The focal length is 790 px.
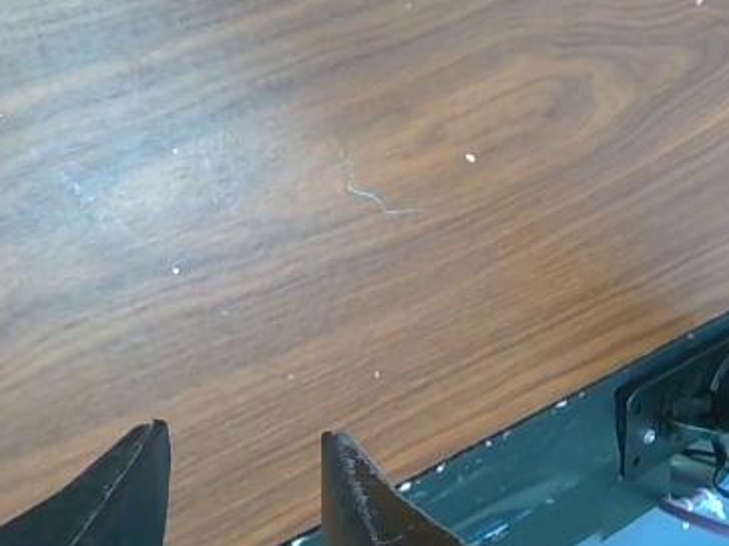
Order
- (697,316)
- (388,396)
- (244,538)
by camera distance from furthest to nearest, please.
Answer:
(697,316), (388,396), (244,538)

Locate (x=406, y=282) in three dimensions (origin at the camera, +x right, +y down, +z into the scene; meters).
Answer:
(0.019, 0.005, 0.375)

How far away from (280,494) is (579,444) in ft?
0.683

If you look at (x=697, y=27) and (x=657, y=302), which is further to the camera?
(x=657, y=302)

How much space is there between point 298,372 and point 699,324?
30.5 cm

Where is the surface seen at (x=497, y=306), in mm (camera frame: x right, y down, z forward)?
(68, 18, 416)

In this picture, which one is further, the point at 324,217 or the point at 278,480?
the point at 278,480

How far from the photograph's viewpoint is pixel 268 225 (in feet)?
1.061

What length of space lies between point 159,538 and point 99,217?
0.586ft

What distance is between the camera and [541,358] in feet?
1.473

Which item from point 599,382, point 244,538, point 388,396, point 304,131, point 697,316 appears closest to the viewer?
point 304,131

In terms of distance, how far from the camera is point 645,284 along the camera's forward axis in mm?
485

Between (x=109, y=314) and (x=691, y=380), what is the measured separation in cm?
38.7

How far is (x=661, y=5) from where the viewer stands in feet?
1.380

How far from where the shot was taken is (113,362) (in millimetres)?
300

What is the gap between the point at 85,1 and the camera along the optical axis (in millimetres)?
259

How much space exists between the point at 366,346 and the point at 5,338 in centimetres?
16.5

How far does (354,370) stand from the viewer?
1.223ft

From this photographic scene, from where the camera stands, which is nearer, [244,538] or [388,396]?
[244,538]

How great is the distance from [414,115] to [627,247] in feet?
0.588

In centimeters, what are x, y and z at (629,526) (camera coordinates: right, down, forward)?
(18.1, 17.5, 54.7)

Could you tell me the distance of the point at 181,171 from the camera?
295 millimetres

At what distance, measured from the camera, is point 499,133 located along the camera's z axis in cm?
38.2
